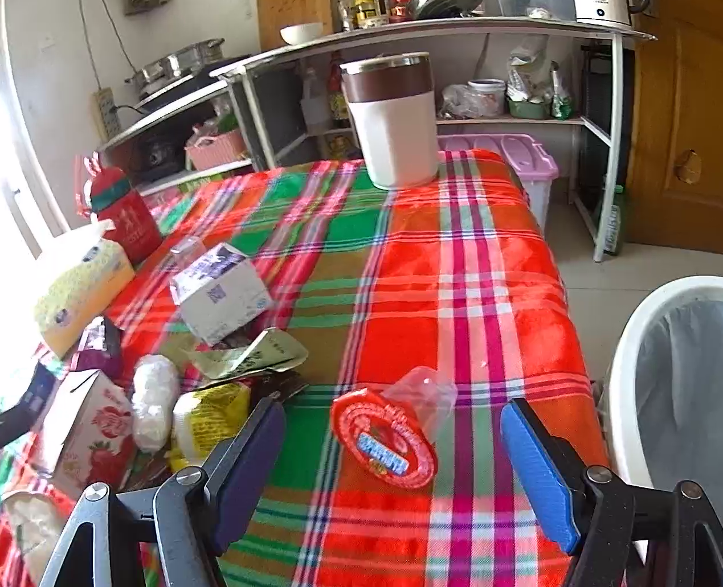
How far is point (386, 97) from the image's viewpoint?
0.931ft

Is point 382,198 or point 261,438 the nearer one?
point 261,438

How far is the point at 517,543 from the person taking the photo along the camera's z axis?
0.322 ft

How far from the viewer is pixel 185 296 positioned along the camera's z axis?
0.613 feet

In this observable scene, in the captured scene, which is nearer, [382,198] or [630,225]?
[382,198]

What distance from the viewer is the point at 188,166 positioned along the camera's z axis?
108.0cm

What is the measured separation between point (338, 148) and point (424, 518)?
1.312 metres

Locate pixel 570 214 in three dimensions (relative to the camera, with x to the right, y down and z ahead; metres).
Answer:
(0.781, -0.312, 1.139)

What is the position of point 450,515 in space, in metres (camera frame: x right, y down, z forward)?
(0.034, 0.087, 0.115)

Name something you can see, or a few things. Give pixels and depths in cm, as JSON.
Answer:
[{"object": "plaid tablecloth", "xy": [449, 284], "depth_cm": 21.6}, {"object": "red round wrapper", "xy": [384, 441], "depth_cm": 12.0}]

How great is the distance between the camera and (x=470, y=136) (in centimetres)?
104.2

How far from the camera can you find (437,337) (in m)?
0.186

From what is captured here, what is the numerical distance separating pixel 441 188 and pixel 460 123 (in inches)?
34.26

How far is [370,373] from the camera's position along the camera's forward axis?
178 millimetres

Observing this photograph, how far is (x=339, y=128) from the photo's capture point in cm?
117.1

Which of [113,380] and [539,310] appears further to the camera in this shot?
[113,380]

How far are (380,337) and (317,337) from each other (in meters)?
0.039

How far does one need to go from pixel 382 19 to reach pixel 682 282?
115.2 centimetres
